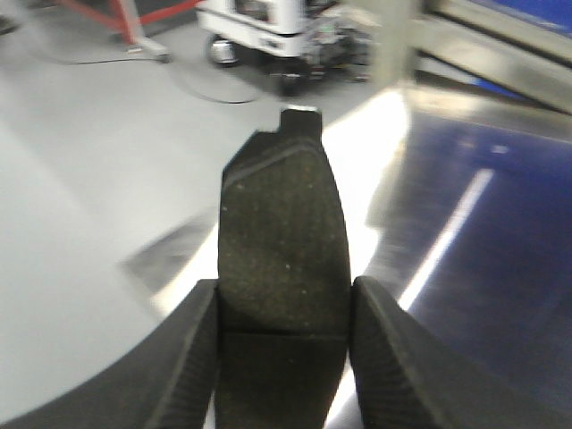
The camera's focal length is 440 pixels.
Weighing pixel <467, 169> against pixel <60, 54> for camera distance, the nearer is pixel <467, 169>.
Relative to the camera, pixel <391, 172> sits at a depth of 444 mm.
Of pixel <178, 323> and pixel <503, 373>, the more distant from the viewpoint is pixel <503, 373>.
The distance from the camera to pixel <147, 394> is 66 mm.
